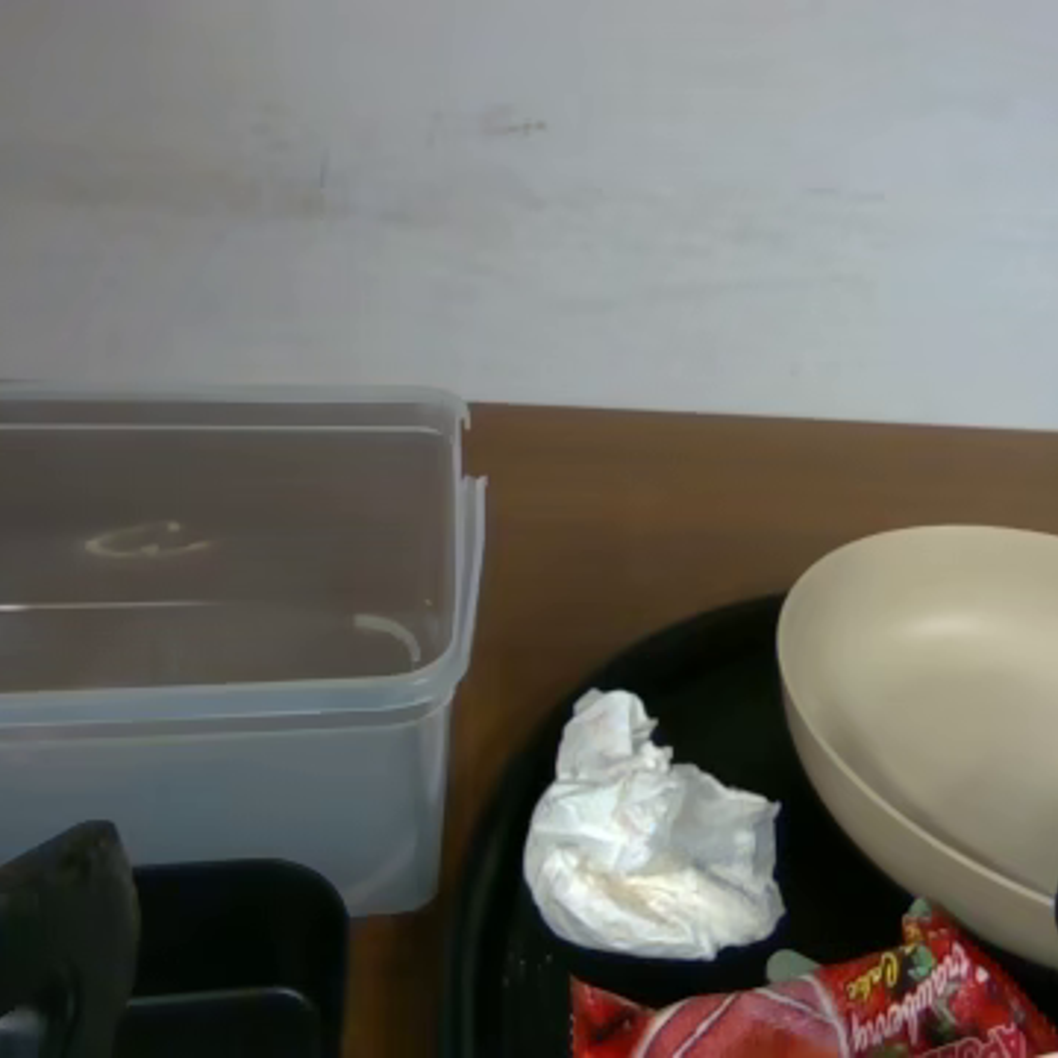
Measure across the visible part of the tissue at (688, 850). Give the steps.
True span ≈ 7.7 cm
Endpoints: (543, 797), (775, 882)
Apparent span = √((775 − 543)² + (882 − 797)²) = 247 px
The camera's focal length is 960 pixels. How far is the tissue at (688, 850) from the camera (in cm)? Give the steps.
Distance = focal length × true span ÷ apparent span = 960 × 7.7 ÷ 247 = 29.9 cm
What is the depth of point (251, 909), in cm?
24.5
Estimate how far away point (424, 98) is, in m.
0.538
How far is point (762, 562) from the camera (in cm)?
47.9
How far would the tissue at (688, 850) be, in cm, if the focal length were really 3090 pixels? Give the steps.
Distance = focal length × true span ÷ apparent span = 3090 × 7.7 ÷ 247 = 96.3 cm
